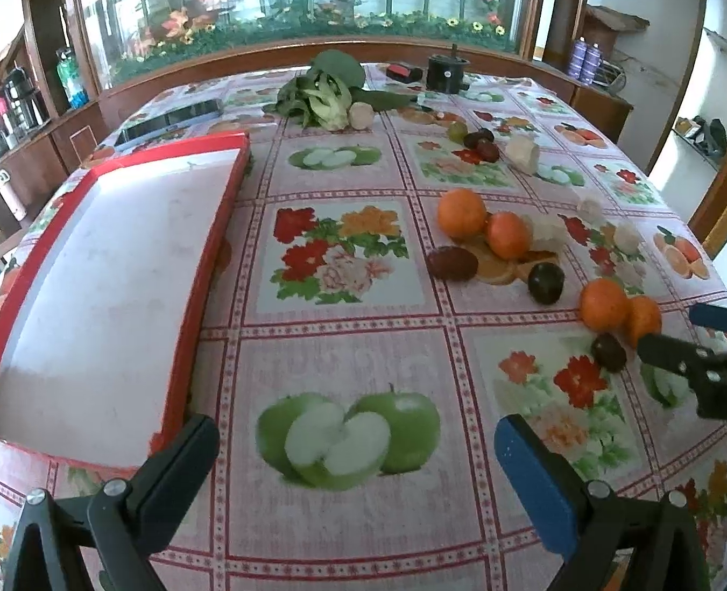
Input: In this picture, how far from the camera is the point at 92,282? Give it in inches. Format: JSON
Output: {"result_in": 7.6}
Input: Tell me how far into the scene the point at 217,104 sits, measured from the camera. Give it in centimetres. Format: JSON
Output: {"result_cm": 39.4}
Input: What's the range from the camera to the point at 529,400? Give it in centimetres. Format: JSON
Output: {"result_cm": 15.5}
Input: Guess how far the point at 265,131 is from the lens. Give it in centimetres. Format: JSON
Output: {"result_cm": 33.8}
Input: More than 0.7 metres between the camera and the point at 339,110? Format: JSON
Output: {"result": false}
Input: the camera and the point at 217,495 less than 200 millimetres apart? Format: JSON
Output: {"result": true}
